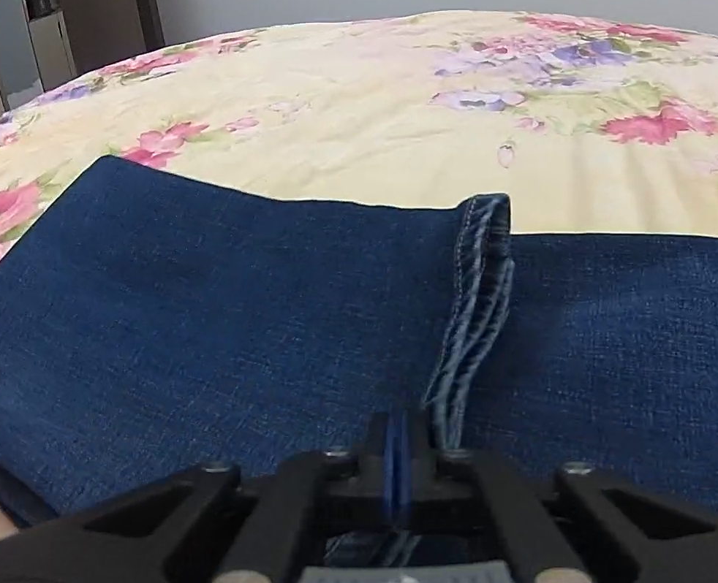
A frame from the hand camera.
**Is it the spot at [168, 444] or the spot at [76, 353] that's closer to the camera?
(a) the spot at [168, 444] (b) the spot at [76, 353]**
(a)

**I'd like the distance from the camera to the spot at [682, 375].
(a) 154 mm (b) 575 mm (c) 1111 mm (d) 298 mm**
(a)

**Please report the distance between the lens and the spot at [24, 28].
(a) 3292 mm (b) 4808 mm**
(a)

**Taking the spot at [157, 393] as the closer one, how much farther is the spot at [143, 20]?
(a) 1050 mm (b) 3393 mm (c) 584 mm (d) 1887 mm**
(d)

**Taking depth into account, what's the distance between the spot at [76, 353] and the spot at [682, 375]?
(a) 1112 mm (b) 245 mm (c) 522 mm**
(b)

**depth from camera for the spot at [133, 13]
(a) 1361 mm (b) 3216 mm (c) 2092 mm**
(c)

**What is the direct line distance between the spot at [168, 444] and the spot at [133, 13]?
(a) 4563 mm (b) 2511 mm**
(b)

